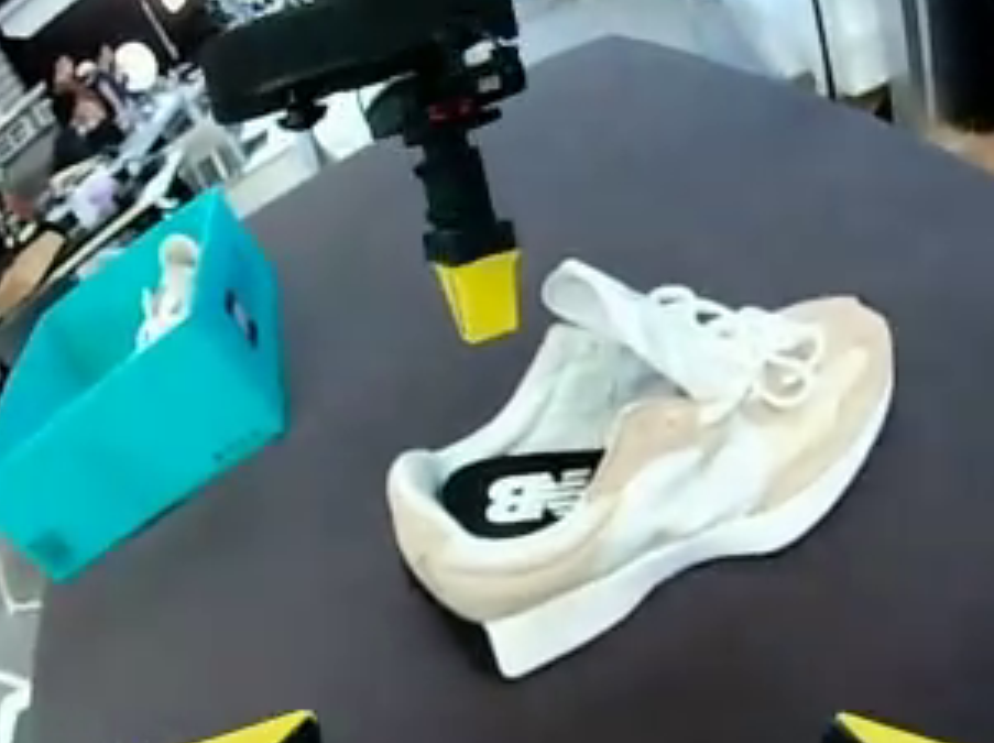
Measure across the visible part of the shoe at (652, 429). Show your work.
True size ≈ 21.1 cm
Edge pixels: (462, 620), (770, 312)
Apparent size = sqrt((770 - 462)^2 + (620 - 312)^2) = 436 px
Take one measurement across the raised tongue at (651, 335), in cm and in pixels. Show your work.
True size ≈ 9.3 cm
Edge pixels: (548, 274), (730, 382)
Apparent size = sqrt((730 - 548)^2 + (382 - 274)^2) = 212 px
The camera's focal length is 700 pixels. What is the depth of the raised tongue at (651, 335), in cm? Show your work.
Depth = focal length * true size / apparent size = 700 * 9.3 / 212 = 30.7 cm
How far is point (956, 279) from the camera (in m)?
0.433
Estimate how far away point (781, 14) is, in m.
1.837
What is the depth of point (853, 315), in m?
0.354
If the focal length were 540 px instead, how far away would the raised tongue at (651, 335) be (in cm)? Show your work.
Depth = focal length * true size / apparent size = 540 * 9.3 / 212 = 23.7 cm
